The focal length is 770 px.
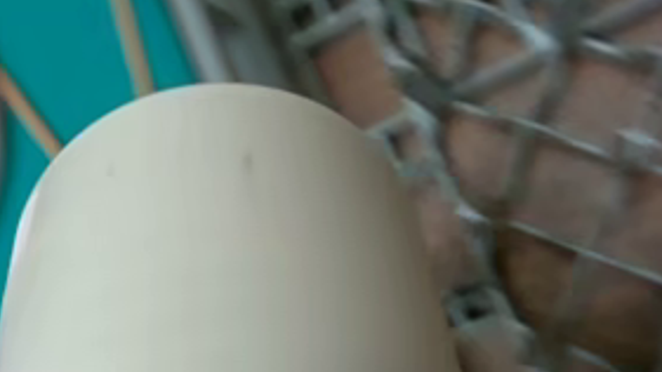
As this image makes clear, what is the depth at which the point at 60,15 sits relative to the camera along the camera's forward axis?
40.3 cm

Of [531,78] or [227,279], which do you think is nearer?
[227,279]

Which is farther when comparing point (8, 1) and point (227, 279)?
point (8, 1)

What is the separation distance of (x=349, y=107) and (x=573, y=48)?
93 mm

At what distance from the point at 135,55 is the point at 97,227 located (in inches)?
12.19

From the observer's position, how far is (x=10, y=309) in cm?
9.5

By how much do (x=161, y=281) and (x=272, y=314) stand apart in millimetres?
13

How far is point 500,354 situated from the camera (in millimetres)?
318

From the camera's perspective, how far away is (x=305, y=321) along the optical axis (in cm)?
8.1

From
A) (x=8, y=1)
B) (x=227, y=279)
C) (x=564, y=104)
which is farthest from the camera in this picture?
(x=8, y=1)

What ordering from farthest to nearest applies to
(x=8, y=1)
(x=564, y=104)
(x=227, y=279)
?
(x=8, y=1) → (x=564, y=104) → (x=227, y=279)

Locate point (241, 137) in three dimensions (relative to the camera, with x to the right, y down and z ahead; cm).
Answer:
(-1.2, -0.6, 9.9)

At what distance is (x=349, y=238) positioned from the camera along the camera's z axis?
0.094 m

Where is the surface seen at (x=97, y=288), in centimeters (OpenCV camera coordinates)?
(-2.7, 1.2, 8.4)

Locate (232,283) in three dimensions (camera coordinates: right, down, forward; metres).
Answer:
(-0.011, 0.011, 0.082)

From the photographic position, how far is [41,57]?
1.332ft

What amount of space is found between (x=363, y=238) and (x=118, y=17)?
328 millimetres

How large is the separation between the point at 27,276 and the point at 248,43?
0.204 meters

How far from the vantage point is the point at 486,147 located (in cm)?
32.7

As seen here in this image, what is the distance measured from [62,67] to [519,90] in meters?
0.235

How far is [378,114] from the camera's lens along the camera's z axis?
34.0cm

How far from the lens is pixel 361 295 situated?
88mm

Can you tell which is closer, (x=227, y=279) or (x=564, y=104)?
(x=227, y=279)
